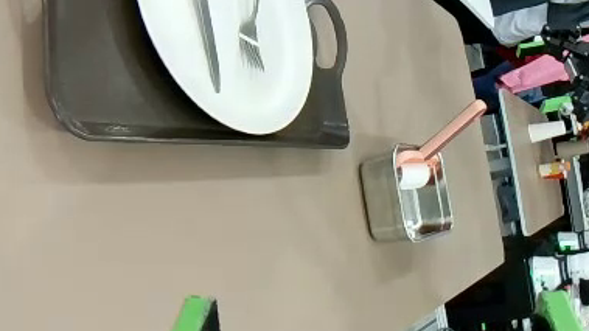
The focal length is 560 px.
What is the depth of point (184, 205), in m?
0.436
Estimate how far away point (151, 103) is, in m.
0.421
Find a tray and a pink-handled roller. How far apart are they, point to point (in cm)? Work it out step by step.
Tray: pixel (111, 87), depth: about 38.5 cm
Pink-handled roller: pixel (411, 157), depth: about 73.4 cm
Gap across the image: about 25.0 cm
Depth gap = 73.4 - 38.5 = 34.9 cm
Distance = sqrt(gap across the image^2 + depth gap^2) = sqrt(25.0^2 + 34.9^2) = 42.9 cm
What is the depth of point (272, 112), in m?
0.540
